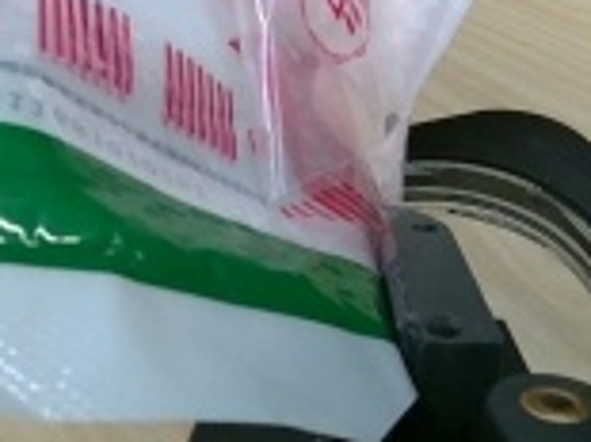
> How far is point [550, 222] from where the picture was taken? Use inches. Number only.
5.5
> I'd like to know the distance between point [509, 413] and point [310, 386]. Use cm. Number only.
1.7
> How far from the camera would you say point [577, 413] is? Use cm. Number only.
7.1
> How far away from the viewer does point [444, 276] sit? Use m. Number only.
0.090
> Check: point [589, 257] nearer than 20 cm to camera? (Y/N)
Y
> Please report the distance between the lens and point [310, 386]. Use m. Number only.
0.074
